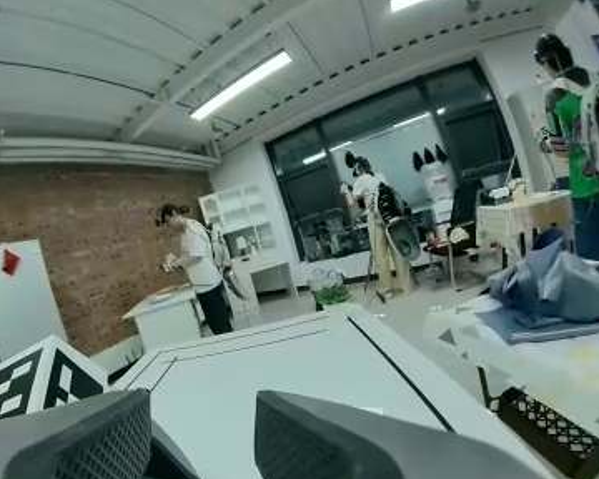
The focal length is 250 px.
Let me know the depth of the surface at (84,268). I need it in meters. Just the number.
1.89
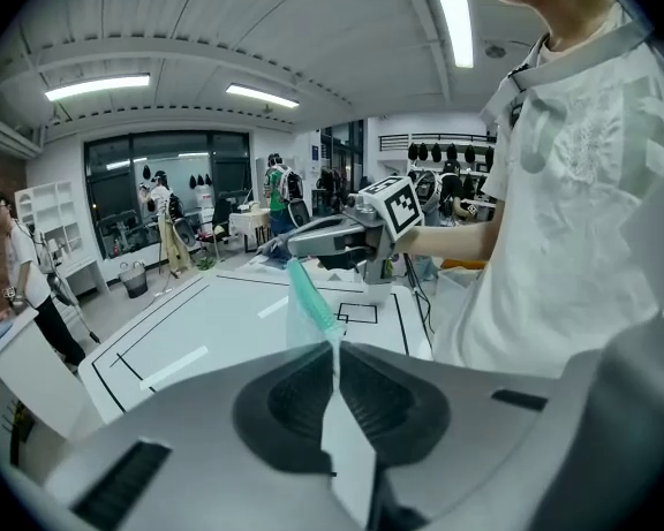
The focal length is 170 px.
Let me know the depth of the surface at (209,171). I need it in meters. Just the number.
3.05
